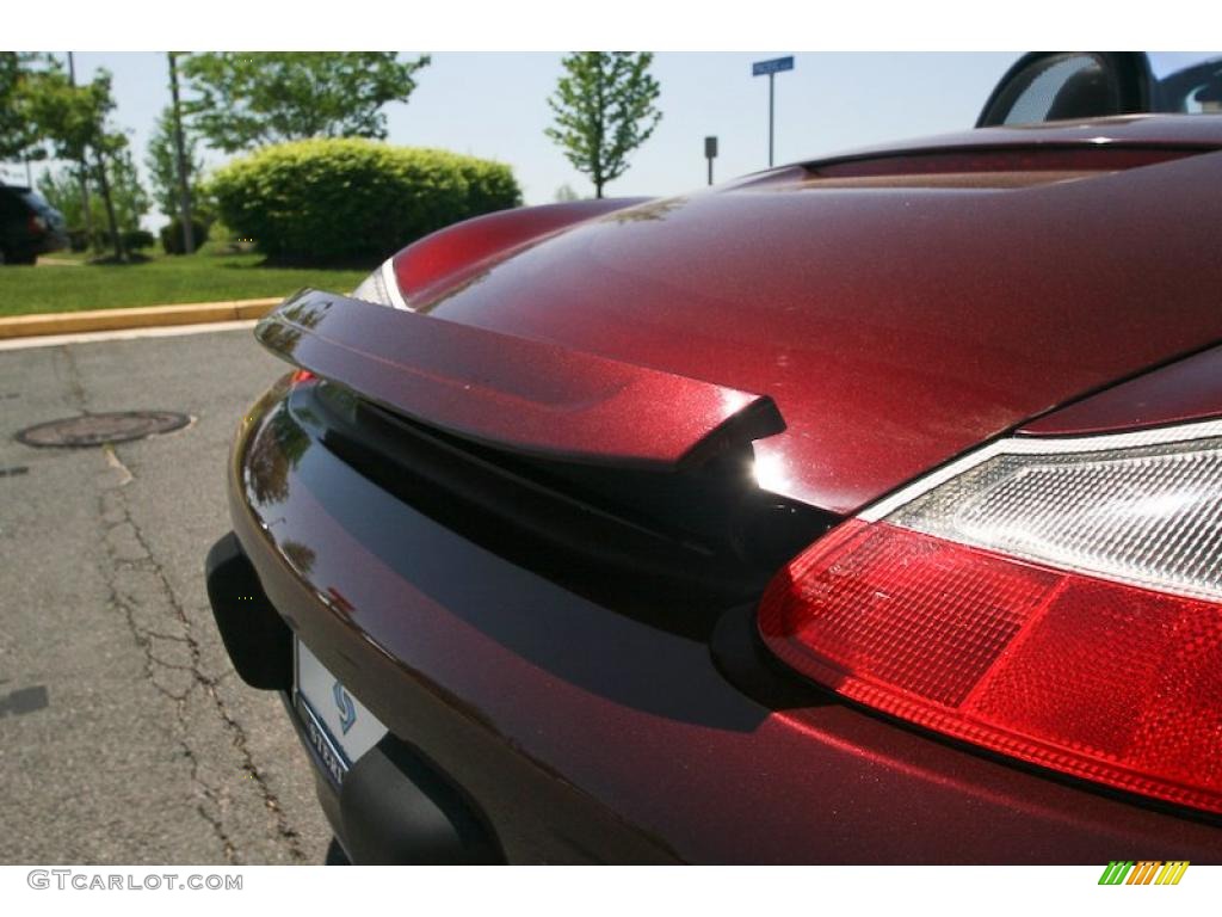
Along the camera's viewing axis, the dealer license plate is 2.28 metres out.
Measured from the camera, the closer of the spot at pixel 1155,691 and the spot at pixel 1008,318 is the spot at pixel 1155,691.
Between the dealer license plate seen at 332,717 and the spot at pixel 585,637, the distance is 0.56 metres.
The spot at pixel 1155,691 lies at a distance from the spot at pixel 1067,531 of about 0.19 metres.
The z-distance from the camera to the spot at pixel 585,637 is 1.89 metres.
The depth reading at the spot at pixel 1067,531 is 1.72 metres.
